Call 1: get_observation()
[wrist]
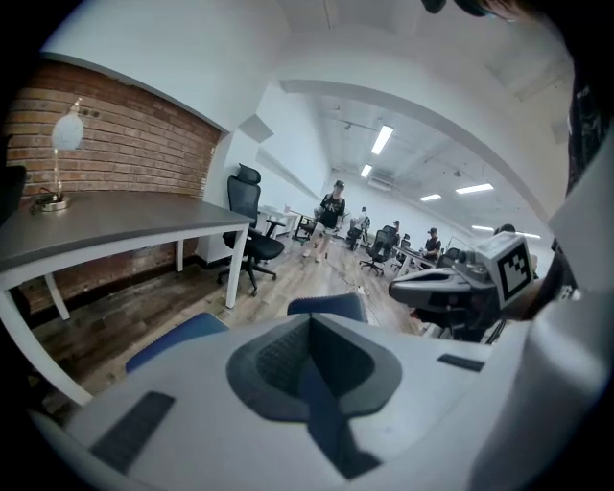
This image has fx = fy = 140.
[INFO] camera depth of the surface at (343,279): 231 centimetres
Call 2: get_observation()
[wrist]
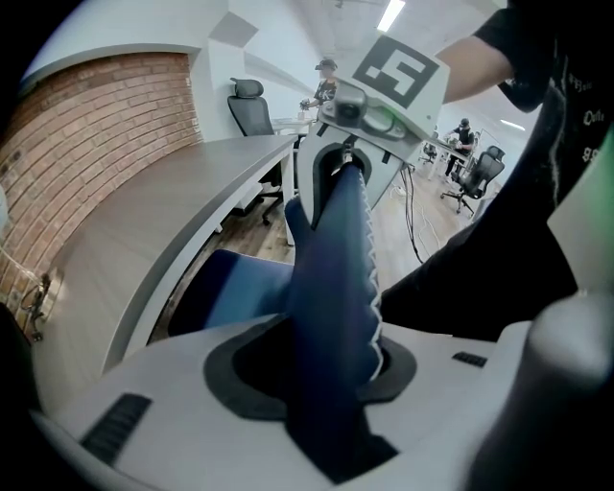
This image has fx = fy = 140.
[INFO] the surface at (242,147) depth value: 44 centimetres
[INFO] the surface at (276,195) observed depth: 138 centimetres
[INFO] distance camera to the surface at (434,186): 209 centimetres
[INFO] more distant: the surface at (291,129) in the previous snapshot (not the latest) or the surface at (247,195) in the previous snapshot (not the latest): the surface at (291,129) in the previous snapshot (not the latest)
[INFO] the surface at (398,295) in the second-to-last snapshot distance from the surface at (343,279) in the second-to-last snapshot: 226 centimetres
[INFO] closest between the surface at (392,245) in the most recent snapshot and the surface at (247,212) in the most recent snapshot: the surface at (392,245) in the most recent snapshot
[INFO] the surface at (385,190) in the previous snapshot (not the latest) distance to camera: 486 centimetres
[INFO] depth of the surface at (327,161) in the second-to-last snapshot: 456 centimetres
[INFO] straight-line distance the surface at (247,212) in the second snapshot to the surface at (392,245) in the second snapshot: 136 centimetres
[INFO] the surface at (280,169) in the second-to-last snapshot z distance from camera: 233 centimetres
